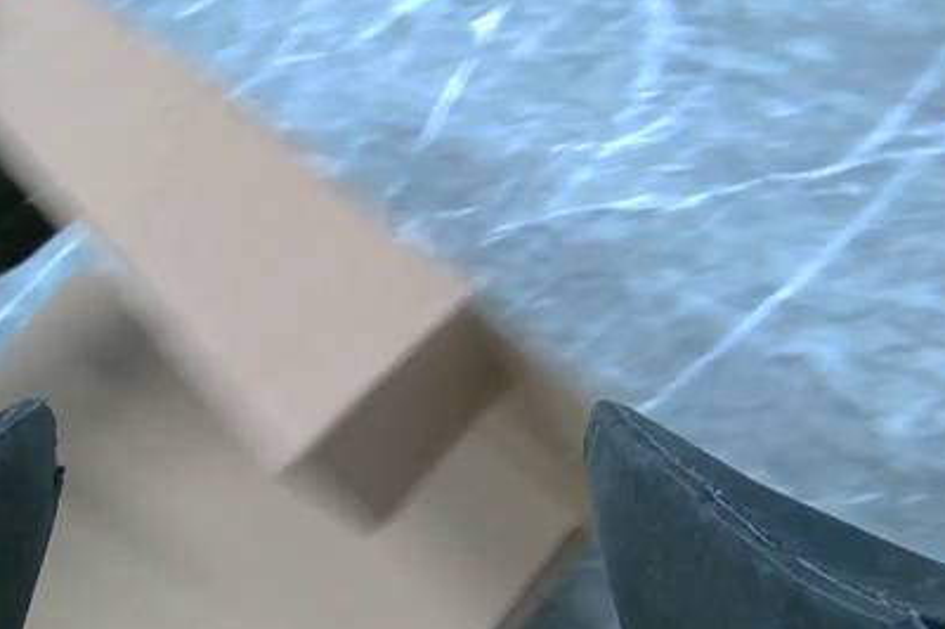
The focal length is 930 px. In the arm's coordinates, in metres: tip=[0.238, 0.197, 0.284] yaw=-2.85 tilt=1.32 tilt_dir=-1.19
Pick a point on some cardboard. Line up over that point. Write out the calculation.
Cardboard: pixel (343, 348)
Going straight down, the gripper lands at: (567, 610)
Offset right in the picture ≈ -0.020 m
Offset up in the picture ≈ 0.041 m
Picture right, in the arm's axes = (cos(yaw), sin(yaw)) = (cos(-2.85), sin(-2.85)) = (-0.958, -0.287)
Picture up, in the arm's axes = (-sin(yaw), cos(yaw)) = (0.287, -0.958)
Move = offset right * picture right + offset up * picture up = -0.020 * (-0.958, -0.287) + 0.041 * (0.287, -0.958) = (0.031, -0.034) m
Target = tip + move = (0.238, 0.197) + (0.031, -0.034) = (0.269, 0.163) m
Distance to move = sqrt(0.031^2 + (-0.034)^2) = 0.046 m
Lined up before the move (within 0.02 m)? 0.046 >= 0.02, so no
